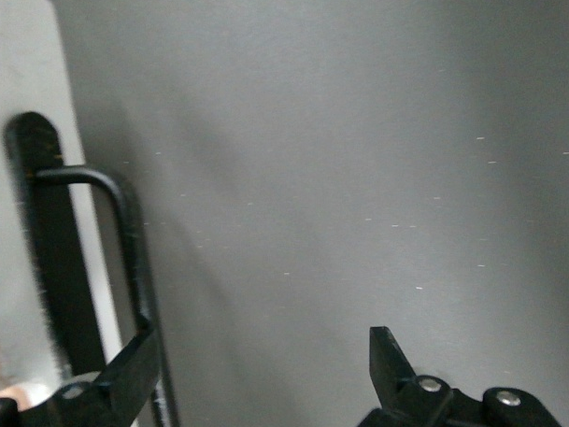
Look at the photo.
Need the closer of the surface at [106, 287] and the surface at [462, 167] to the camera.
The surface at [106, 287].

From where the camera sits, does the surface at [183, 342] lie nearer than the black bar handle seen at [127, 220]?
No.

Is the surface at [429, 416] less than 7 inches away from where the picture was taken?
Yes.

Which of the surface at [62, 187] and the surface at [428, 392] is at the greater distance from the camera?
The surface at [62, 187].

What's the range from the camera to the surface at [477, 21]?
About 11 inches.

